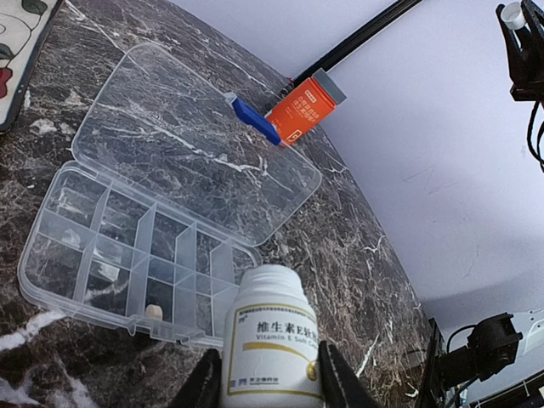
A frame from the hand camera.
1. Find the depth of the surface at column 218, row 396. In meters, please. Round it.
Roughly 0.07m from the viewpoint.
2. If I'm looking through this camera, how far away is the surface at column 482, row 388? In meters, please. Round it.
Around 0.48m.
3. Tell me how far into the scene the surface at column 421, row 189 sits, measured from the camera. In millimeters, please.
618mm, roughly.
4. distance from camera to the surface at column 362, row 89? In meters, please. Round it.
Maybe 0.71m.
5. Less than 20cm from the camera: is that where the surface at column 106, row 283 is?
yes
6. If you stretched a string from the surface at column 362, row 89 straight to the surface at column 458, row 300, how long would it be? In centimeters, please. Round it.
I get 58cm.
